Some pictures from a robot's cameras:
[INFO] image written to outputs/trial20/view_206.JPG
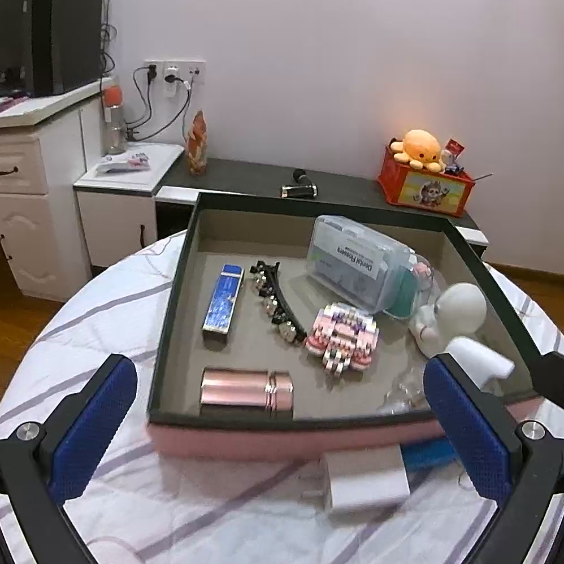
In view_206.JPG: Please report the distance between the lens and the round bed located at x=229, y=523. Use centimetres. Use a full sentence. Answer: From the lens, the round bed located at x=229, y=523 is about 15.5 centimetres away.
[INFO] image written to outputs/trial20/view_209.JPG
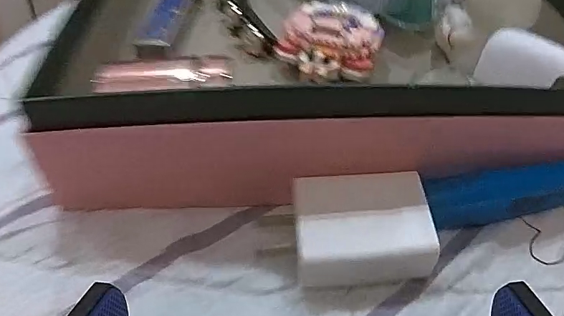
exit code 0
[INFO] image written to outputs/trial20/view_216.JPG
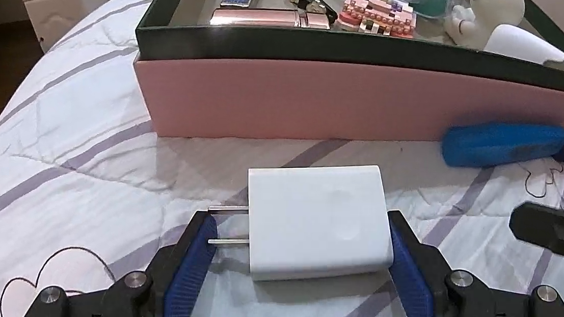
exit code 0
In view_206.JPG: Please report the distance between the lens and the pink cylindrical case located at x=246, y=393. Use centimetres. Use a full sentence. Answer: Along the camera's viewing axis, the pink cylindrical case located at x=246, y=393 is 18.2 centimetres out.
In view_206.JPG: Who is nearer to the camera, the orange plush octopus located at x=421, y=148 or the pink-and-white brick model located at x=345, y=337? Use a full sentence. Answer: Out of the orange plush octopus located at x=421, y=148 and the pink-and-white brick model located at x=345, y=337, closest to the camera is the pink-and-white brick model.
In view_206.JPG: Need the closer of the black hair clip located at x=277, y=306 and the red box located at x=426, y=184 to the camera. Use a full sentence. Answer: From the camera's viewpoint, the closer of the black hair clip located at x=277, y=306 and the red box located at x=426, y=184 is the black hair clip.
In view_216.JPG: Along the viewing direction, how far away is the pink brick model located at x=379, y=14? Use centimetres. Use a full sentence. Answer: The distance between the camera and the pink brick model located at x=379, y=14 comes out to 18.7 centimetres.
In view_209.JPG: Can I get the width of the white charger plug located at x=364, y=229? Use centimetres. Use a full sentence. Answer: The white charger plug located at x=364, y=229 is roughly 5.0 centimetres across.
